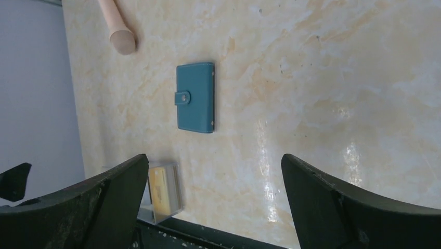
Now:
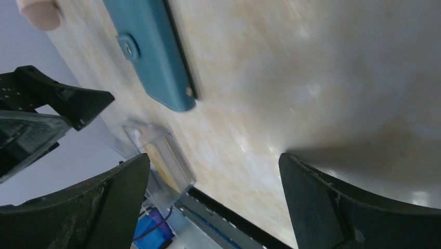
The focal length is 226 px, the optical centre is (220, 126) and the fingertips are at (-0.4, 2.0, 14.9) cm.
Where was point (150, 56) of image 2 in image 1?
[197, 101]
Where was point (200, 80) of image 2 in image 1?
[219, 118]
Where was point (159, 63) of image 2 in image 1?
[202, 105]
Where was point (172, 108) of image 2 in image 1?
[200, 131]
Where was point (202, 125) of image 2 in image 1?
[210, 148]
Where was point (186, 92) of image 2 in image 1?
[211, 122]
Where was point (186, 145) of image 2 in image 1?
[189, 171]
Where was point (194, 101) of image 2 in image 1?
[212, 130]
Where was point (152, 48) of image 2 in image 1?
[201, 96]
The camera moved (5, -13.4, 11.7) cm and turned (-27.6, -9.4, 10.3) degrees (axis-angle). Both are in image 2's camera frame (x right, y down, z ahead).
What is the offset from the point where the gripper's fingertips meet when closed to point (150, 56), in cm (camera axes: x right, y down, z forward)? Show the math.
In image 1: (197, 101)
Lens distortion: small
Without the rotation = (197, 101) rotated by (27.6, 9.4, -10.3) degrees = (218, -23)
Disparity in y = -23 - 56 = -79 px
Pixels from centre = -23 - 126 = -149 px
Depth = (focal length * move down - pixels from centre * move ahead) / disparity = (226 * (-13.4) - (-149) * 11.7) / (-79) = (-3028.4 - (-1743.3)) / (-79) = -1285.1 / (-79) = 16.3 cm
Right of the camera = (x - centre x) * depth / focal length = (150 - 220) * 16.3 / 226 = -5.0 cm
Down from the camera = (y - centre y) * depth / focal length = (56 - 126) * 16.3 / 226 = -5.0 cm
From the fingertips = (right, down, depth) - fingertips = (-5.0, -5.0, 16.3) - (-0.4, 2.0, 14.9) = (-4.6, -7.0, 1.4) cm
Would closing now pinch that exact spot? no
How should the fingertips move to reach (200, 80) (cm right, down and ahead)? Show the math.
In image 1: (219, 118)
Lens distortion: small
Without the rotation = (219, 118) rotated by (27.6, 9.4, -10.3) degrees = (247, -6)
Disparity in y = -6 - 80 = -86 px
Pixels from centre = -6 - 126 = -132 px
Depth = (focal length * move down - pixels from centre * move ahead) / disparity = (226 * (-13.4) - (-132) * 11.7) / (-86) = (-3028.4 - (-1544.4)) / (-86) = -1484 / (-86) = 17.3 cm
Right of the camera = (x - centre x) * depth / focal length = (200 - 220) * 17.3 / 226 = -1.5 cm
Down from the camera = (y - centre y) * depth / focal length = (80 - 126) * 17.3 / 226 = -3.5 cm
From the fingertips = (right, down, depth) - fingertips = (-1.5, -3.5, 17.3) - (-0.4, 2.0, 14.9) = (-1.1, -5.5, 2.4) cm
Would closing now pinch that exact spot? no
